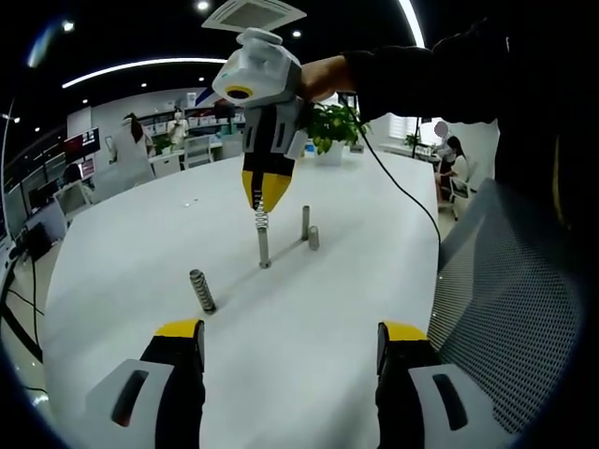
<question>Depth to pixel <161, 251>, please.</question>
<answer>About 30.1 centimeters from the camera.</answer>
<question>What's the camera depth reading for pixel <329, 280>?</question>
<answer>Maybe 25.1 centimeters.</answer>
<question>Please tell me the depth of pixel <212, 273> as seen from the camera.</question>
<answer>25.9 centimeters from the camera.</answer>
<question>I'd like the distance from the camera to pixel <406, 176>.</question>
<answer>Close to 82.6 centimeters.</answer>
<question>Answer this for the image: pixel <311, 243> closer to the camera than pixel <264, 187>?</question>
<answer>No.</answer>
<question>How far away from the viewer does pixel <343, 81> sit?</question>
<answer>Looks like 19.4 centimeters.</answer>
